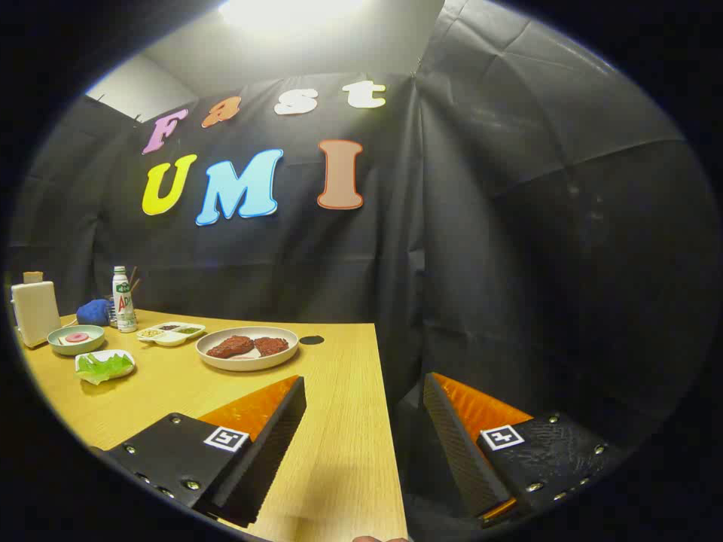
Where along the depth axis is the surface at (377,224), counting from the camera? Give it in centimetres. Answer in a sentence.
Answer: The z-distance from the camera to the surface at (377,224) is 72.7 centimeters.
Camera-to-surface at (353,214) range? Give it in centimetres. Answer in a sentence.
Answer: In this image, the depth of the surface at (353,214) is roughly 72.7 centimeters.
Need depth of the surface at (260,233) from the camera. Give it in centimetres. Answer in a sentence.
Answer: By my estimate, the surface at (260,233) is 72.1 centimeters from the camera.
